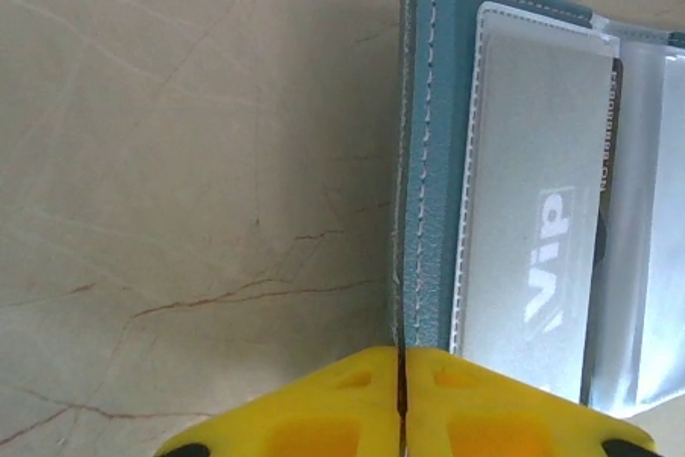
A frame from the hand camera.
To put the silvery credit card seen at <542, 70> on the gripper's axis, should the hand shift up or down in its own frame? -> up
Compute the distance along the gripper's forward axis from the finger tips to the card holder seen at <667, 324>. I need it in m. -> 0.052 metres
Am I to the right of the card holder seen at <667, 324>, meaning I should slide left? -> nope
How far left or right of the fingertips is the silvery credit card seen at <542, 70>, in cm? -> 2.7 centimetres to the right
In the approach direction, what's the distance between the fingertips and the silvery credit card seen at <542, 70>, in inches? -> 1.6 inches
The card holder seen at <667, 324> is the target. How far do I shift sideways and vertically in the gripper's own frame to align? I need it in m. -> 0.070 metres to the right, 0.036 metres down
